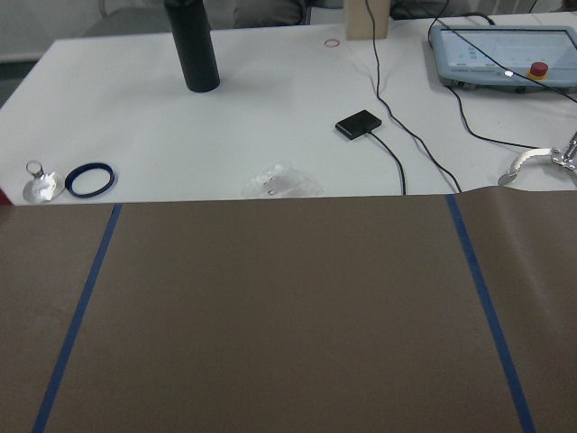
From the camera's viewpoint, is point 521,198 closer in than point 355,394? No.
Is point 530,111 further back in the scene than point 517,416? Yes.
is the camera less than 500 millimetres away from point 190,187 No.
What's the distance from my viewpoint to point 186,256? Roughly 482 millimetres from the viewpoint.
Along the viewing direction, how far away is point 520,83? Point 520,83 sits about 747 millimetres away.
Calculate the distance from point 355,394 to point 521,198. Roughly 305 millimetres in a straight line.
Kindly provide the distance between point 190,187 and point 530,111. ~585 millimetres
